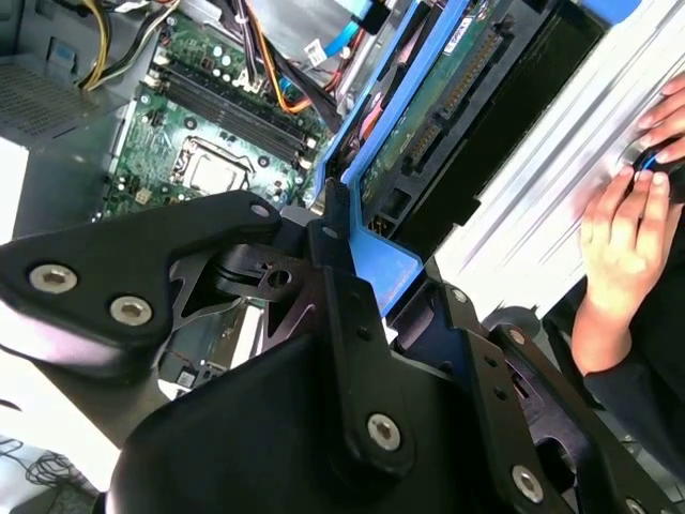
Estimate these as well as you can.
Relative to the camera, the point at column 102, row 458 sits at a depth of 6 centimeters.
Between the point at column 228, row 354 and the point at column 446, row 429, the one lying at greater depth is the point at column 228, row 354.
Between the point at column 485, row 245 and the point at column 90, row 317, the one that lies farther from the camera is the point at column 485, row 245.
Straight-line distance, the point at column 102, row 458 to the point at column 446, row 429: 6 centimeters.
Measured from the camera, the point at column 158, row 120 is 39 centimeters away.
